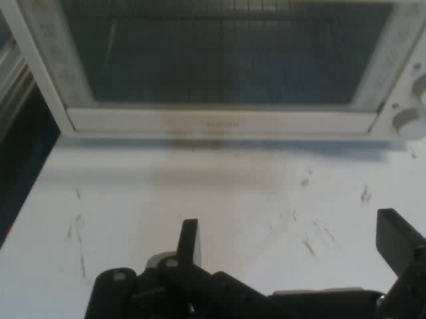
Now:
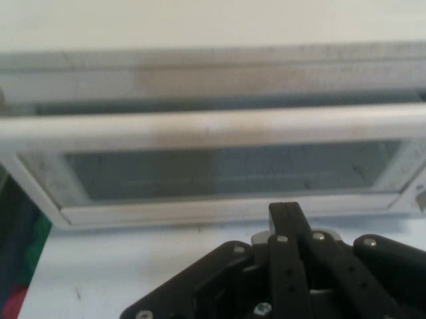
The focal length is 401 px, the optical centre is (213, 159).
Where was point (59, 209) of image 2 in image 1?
[65, 109]
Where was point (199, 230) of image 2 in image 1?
[192, 148]
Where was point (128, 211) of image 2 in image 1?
[127, 117]
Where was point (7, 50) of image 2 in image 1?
out of view
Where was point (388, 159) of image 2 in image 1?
[364, 70]
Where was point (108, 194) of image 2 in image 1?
[110, 96]
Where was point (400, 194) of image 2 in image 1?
[377, 114]
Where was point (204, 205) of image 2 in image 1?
[196, 114]
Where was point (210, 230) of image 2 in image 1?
[203, 149]
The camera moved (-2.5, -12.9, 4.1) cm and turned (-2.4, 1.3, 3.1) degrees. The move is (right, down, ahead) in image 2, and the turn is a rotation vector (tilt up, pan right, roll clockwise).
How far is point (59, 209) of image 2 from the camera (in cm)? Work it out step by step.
Same point in image 1: (65, 109)
Lens distortion: small
Without the rotation = (65, 109) rotated by (2.4, -1.3, -3.1) degrees = (51, 100)
Parallax in y = 100 - 209 = -109 px
Pixels from centre = 100 - 159 = -59 px
Depth = (focal length * move down - pixels from centre * move ahead) / parallax = (401 * (-12.9) - (-59) * 4.1) / (-109) = (-5172.9 - (-241.9)) / (-109) = -4931 / (-109) = 45.2 cm
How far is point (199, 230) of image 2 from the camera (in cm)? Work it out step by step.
Same point in image 1: (192, 148)
Lens distortion: small
Without the rotation = (192, 148) rotated by (2.4, -1.3, -3.1) degrees = (182, 133)
Parallax in y = 133 - 230 = -97 px
Pixels from centre = 133 - 159 = -26 px
Depth = (focal length * move down - pixels from centre * move ahead) / parallax = (401 * (-12.9) - (-26) * 4.1) / (-97) = (-5172.9 - (-106.6)) / (-97) = -5066.3 / (-97) = 52.2 cm
